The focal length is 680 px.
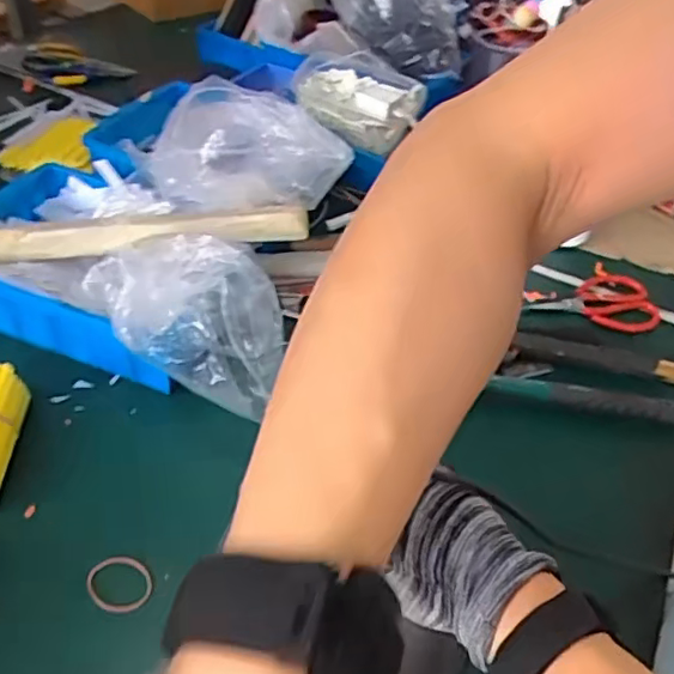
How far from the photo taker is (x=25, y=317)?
631 millimetres

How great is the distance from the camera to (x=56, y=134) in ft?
2.937

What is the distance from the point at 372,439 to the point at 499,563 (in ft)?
0.629

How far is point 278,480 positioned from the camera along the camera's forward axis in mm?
177

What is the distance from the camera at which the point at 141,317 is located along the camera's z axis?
58.6 cm

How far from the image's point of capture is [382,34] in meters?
0.931

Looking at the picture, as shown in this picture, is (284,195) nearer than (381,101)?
Yes

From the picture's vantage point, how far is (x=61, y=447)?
2.004 ft

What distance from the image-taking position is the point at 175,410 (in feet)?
2.164

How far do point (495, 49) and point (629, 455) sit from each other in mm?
648

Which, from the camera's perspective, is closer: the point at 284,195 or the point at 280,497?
the point at 280,497

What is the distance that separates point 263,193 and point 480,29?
1.737 ft

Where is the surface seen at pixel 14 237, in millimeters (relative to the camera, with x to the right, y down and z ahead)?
(-309, -95, 648)

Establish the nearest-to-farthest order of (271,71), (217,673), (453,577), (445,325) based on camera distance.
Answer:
(217,673) < (445,325) < (453,577) < (271,71)

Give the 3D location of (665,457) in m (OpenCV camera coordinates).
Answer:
(0.327, 0.121, 0.678)

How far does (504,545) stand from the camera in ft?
1.119

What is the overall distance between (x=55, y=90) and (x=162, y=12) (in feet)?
1.724

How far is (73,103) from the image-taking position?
3.165 ft

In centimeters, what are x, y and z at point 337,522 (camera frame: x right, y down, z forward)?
(0.0, 4.5, 16.6)

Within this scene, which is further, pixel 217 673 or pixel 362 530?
pixel 362 530

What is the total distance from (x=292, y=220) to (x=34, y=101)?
0.554 m

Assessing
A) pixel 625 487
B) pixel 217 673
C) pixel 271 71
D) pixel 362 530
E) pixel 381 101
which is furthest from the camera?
pixel 271 71

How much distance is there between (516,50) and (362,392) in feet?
3.302
